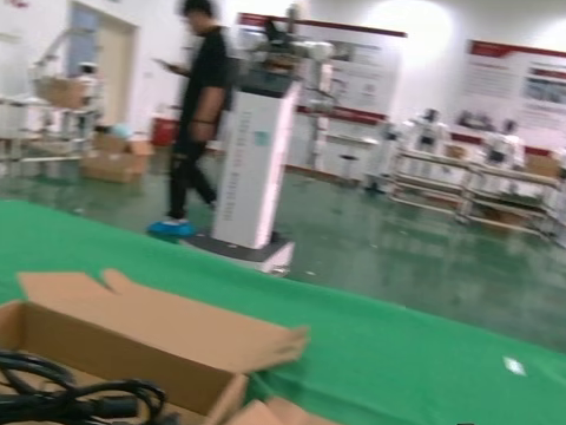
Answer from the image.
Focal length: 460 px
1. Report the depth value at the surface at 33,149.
523.4 centimetres
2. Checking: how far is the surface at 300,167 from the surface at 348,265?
290.7 centimetres
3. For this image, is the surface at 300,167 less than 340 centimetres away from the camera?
no
